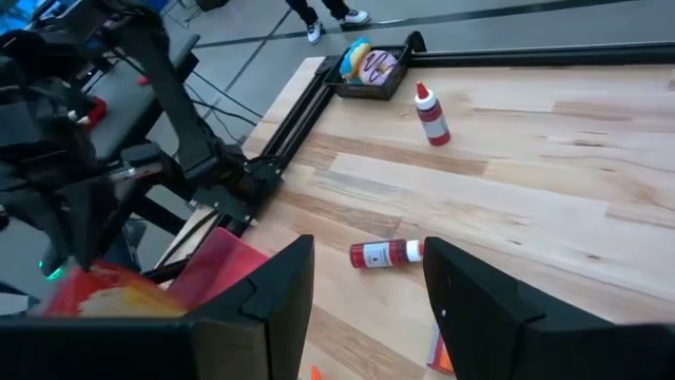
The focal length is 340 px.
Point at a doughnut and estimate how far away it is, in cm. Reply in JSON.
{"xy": [378, 64], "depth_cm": 66.0}
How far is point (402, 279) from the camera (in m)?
0.464
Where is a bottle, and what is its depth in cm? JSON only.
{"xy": [429, 111], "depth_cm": 50.2}
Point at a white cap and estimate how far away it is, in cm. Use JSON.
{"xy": [413, 252], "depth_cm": 44.6}
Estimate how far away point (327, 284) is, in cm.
51.3
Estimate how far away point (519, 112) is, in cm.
52.2
